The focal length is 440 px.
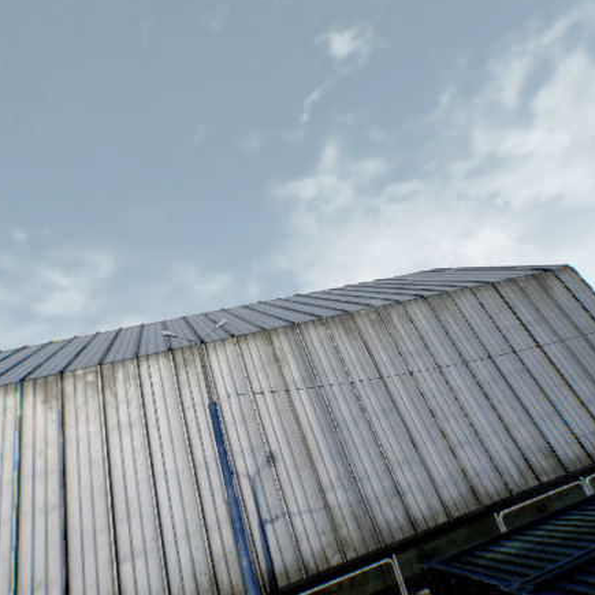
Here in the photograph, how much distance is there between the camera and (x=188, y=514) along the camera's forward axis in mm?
15337

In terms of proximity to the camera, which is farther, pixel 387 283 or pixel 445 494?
pixel 387 283

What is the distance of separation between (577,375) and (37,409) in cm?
2391

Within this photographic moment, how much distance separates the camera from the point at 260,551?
15.0m

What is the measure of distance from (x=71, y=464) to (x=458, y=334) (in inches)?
697

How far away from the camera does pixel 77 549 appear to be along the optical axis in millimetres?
14286

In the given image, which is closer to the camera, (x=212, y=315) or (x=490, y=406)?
(x=490, y=406)

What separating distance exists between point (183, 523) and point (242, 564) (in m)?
4.38

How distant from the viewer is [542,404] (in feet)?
65.8

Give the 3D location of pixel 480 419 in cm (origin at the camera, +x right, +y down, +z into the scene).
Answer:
(793, 530, 1917)

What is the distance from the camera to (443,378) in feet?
66.0

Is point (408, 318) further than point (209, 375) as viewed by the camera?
Yes

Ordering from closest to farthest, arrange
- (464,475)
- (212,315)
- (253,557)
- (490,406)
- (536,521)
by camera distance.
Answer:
(536,521), (253,557), (464,475), (490,406), (212,315)

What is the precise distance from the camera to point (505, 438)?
1878 centimetres

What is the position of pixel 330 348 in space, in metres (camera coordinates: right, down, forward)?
(1.50, 2.36, 20.29)

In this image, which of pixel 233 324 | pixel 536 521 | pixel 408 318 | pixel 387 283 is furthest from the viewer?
pixel 387 283

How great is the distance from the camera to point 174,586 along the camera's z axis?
14.1m

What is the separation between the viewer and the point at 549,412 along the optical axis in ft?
65.2

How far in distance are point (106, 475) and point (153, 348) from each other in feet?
19.9

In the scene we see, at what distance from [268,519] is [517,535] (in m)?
9.25

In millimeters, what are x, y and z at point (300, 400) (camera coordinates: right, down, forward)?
(100, 4342, 18510)

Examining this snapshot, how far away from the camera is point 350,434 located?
58.8ft

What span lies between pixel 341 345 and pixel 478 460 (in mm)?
7306
